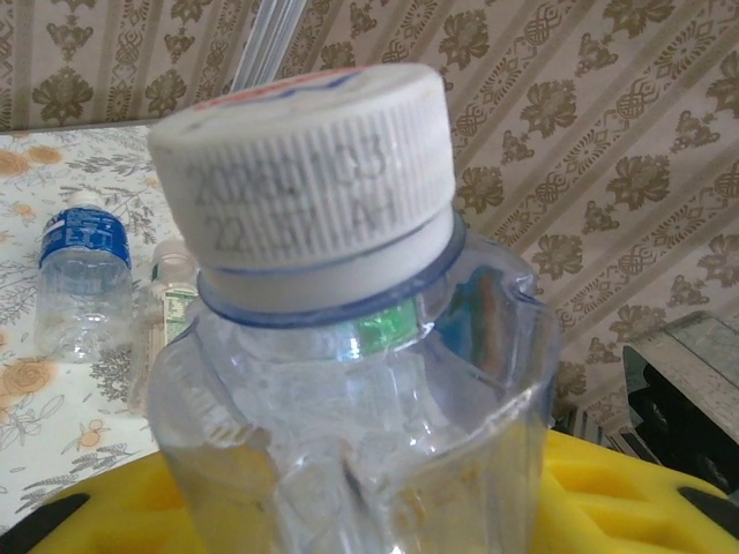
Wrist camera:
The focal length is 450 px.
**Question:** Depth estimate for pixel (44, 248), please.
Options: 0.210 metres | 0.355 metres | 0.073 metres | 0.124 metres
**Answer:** 0.355 metres

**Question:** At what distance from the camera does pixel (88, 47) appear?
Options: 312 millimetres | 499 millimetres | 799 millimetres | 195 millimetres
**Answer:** 499 millimetres

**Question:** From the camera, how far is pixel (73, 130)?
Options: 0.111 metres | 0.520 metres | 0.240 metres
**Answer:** 0.520 metres

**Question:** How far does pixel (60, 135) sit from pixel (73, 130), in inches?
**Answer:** 0.8 inches

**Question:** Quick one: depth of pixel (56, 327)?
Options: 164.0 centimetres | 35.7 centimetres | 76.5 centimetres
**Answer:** 35.7 centimetres

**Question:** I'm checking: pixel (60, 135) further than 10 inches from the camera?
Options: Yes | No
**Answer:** Yes

